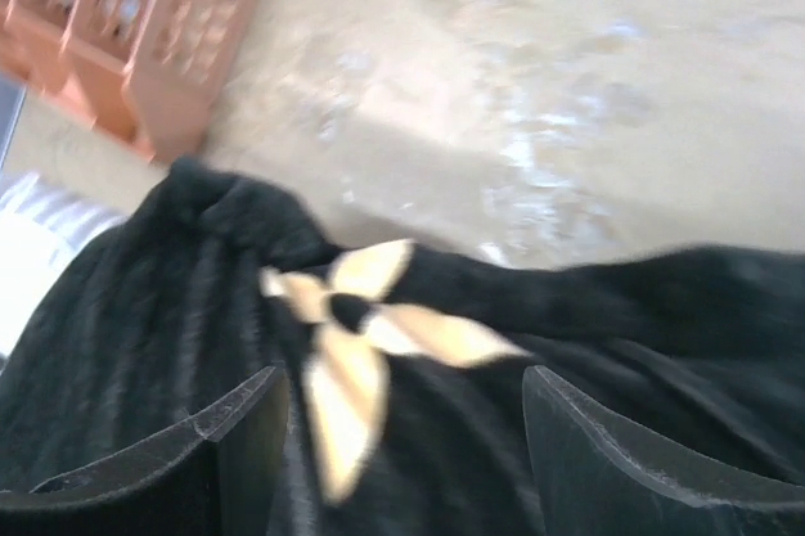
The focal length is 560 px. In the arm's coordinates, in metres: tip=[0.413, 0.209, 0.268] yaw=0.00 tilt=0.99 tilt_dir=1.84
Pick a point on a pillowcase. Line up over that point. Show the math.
Pillowcase: at (395, 424)
Where the gripper would land: (485, 363)
Error right in the image ≈ -0.028 m
Error up in the image ≈ -0.023 m
Image right, in the arm's axes = (cos(yaw), sin(yaw)) = (cos(0.00), sin(0.00)) = (1.000, 0.000)
Image up, in the arm's axes = (-sin(yaw), cos(yaw)) = (0.000, 1.000)
Move = error right * image right + error up * image up = -0.028 * (1.000, 0.000) + (-0.023) * (0.000, 1.000) = (-0.028, -0.023) m
Goal = tip + move = (0.413, 0.209) + (-0.028, -0.023) = (0.385, 0.186) m
Length of the move = sqrt((-0.028)^2 + (-0.023)^2) = 0.036 m
Lined up already (within 0.02 m)? 0.036 >= 0.02, so no
